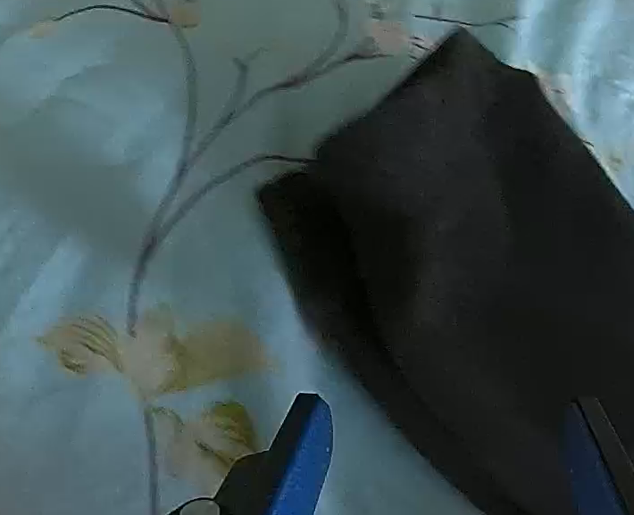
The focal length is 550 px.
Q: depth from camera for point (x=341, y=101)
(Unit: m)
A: around 0.209m
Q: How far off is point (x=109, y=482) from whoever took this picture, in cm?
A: around 13.0cm
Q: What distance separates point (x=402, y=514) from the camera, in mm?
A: around 147mm
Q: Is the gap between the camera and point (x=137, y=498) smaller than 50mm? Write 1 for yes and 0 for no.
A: 0
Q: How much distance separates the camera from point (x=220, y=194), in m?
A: around 0.173m
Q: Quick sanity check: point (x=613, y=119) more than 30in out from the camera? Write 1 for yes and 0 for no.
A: 0
